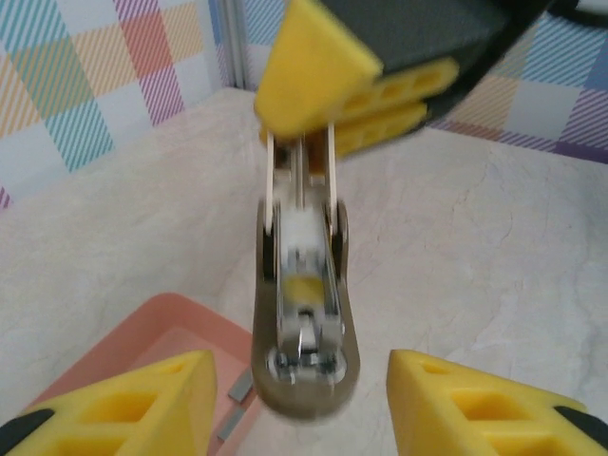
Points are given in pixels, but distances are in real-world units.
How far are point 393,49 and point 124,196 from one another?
19.11 inches

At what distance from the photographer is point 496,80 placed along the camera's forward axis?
614mm

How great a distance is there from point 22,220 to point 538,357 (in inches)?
23.27

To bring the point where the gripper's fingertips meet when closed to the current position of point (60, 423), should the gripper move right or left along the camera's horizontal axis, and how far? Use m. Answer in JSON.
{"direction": "left", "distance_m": 0.039}

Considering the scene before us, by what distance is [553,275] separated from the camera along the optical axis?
1.249ft

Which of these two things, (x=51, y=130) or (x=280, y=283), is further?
(x=51, y=130)

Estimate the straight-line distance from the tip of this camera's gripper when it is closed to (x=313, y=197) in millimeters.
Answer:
53

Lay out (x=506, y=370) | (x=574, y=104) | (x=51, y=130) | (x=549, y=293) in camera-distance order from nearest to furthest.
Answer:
(x=506, y=370) < (x=549, y=293) < (x=51, y=130) < (x=574, y=104)

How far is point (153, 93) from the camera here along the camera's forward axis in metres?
0.668

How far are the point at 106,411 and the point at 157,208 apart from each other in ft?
1.460

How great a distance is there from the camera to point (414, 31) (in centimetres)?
9.9

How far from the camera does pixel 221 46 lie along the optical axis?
0.786 m

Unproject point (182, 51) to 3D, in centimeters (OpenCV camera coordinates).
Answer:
(-21.9, -33.6, 70.1)

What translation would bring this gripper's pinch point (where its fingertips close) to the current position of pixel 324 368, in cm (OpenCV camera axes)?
(0.5, -0.3, -0.6)

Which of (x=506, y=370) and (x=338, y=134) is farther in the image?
(x=506, y=370)

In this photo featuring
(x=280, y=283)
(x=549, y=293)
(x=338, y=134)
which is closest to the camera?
(x=280, y=283)

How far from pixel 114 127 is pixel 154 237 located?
0.931 feet

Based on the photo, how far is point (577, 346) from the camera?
32.0 centimetres

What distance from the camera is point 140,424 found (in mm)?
59

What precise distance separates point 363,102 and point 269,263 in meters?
0.057

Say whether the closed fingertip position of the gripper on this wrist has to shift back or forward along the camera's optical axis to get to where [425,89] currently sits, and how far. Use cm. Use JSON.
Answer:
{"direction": "forward", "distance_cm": 3.2}

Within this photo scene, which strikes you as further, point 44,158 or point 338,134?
point 44,158

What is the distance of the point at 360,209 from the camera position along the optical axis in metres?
0.472

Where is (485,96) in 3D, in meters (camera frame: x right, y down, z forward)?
(0.322, -0.228, 0.635)

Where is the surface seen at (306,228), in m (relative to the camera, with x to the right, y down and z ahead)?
(0.002, 0.000, 0.110)

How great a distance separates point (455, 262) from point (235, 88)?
607mm

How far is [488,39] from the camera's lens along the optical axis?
108 mm
